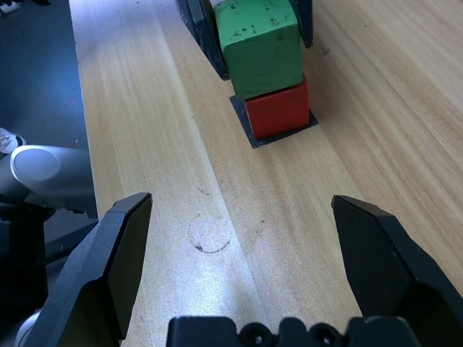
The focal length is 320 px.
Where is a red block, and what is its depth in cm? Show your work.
Position in the image: (277, 112)
Edge pixels: (249, 120), (308, 100)
Apparent size = √((308 - 249)² + (120 - 100)²) = 62 px
True size ≈ 3.8 cm
Distance = focal length × true size / apparent size = 320 × 3.8 / 62 = 19.6 cm
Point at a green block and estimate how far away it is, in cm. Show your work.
Position in the image: (258, 30)
Edge pixels: (222, 53), (298, 31)
Apparent size = √((298 - 222)² + (53 - 31)²) = 79 px
True size ≈ 3.9 cm
Distance = focal length × true size / apparent size = 320 × 3.9 / 79 = 15.8 cm
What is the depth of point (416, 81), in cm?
21.2
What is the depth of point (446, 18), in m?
0.229
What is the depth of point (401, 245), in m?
0.088
